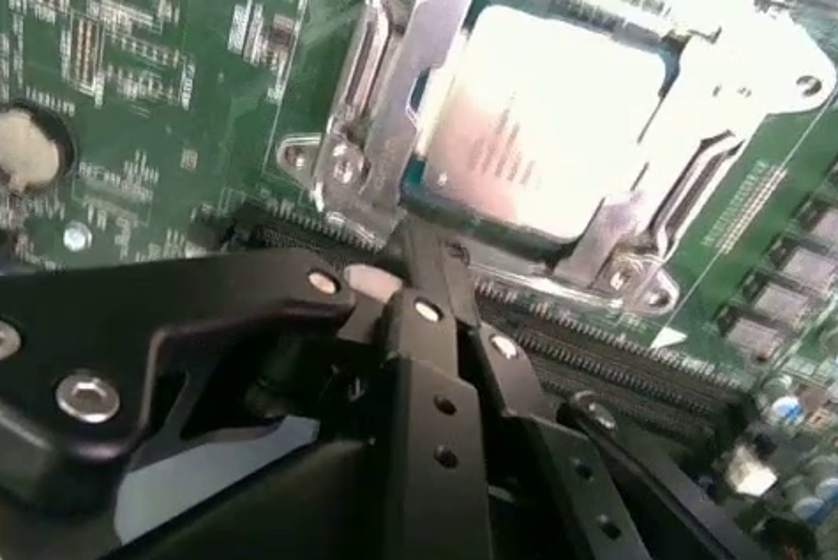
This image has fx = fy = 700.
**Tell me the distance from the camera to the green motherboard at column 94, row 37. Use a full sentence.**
The picture puts the green motherboard at column 94, row 37 at a depth of 16.3 cm.

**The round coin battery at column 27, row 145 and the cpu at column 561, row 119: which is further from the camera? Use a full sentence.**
Ranking the round coin battery at column 27, row 145 and the cpu at column 561, row 119 by depth, the farther comes out as the round coin battery.

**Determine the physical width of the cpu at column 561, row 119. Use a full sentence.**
A grasp on the cpu at column 561, row 119 requires a jaw opening of about 4.3 cm.

